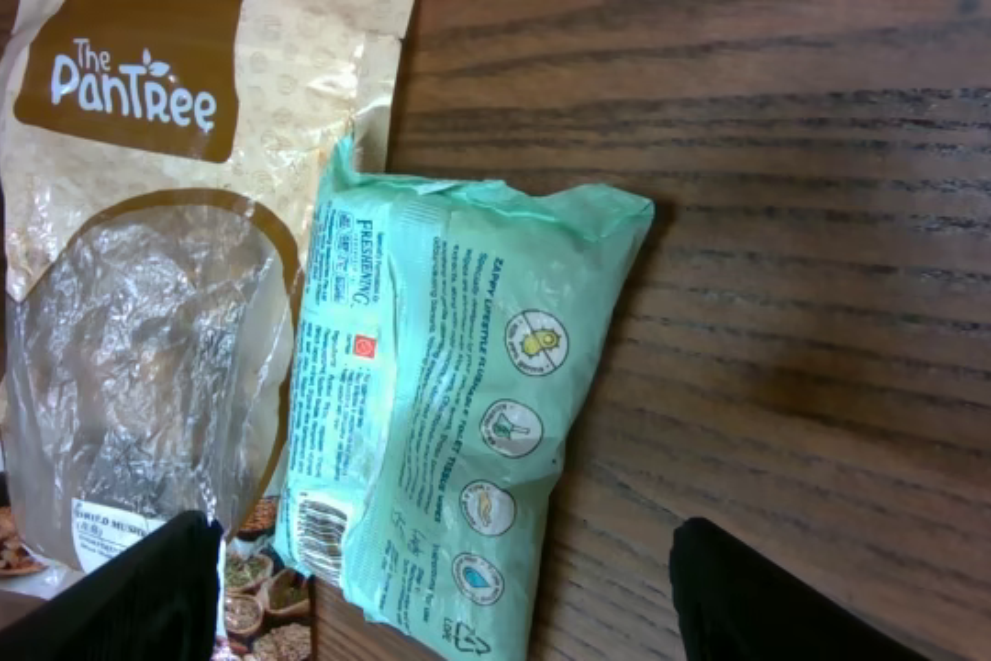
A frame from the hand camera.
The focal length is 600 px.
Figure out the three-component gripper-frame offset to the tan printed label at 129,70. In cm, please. 9cm left, 7cm up and 11cm forward.
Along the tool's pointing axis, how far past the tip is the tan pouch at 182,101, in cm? 10cm or so.
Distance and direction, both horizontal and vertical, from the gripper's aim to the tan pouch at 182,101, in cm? 8cm left and 6cm up, then it's aligned.
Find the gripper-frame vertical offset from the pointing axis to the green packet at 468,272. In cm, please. It's 3cm up.
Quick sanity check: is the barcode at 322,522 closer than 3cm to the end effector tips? no
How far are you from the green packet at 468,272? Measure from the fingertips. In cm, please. About 5cm from the green packet at 468,272.
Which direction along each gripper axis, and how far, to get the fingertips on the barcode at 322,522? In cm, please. It's 4cm left, 4cm down and 5cm forward.
